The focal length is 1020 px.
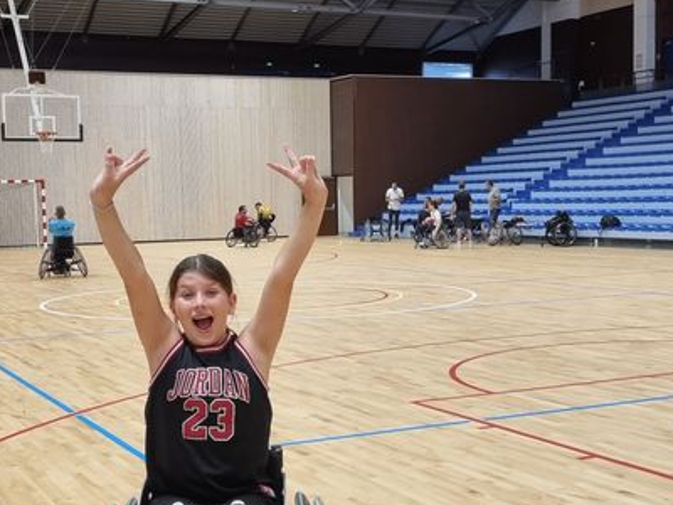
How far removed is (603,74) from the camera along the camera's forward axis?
27.1 metres

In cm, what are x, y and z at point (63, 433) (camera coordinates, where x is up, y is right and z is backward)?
(-91, -137, -503)

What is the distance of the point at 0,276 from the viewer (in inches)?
596

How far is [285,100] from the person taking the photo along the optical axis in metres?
26.4

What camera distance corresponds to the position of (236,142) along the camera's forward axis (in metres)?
25.9

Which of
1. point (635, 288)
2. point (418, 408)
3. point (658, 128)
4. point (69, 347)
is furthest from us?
point (658, 128)

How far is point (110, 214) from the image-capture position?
2331mm

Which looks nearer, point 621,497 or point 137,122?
point 621,497

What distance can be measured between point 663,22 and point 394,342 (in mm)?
19793

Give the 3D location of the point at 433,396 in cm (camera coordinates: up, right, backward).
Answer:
(-82, 55, -581)

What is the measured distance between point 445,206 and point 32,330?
54.4 ft

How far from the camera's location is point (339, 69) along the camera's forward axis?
99.4 feet

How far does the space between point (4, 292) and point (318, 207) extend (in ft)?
36.5

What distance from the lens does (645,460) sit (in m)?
4.33

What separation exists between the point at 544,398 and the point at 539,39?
24.5 m

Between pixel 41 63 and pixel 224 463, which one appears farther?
pixel 41 63

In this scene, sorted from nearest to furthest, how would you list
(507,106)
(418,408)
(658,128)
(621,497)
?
(621,497), (418,408), (658,128), (507,106)

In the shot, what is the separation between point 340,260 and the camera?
17653 mm

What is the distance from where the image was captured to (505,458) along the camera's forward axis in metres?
4.40

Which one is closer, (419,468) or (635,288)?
(419,468)

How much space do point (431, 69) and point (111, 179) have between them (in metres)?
29.5

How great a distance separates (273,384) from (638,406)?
2.17m

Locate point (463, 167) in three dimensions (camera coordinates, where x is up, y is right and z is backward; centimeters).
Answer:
(228, 341, -2759)
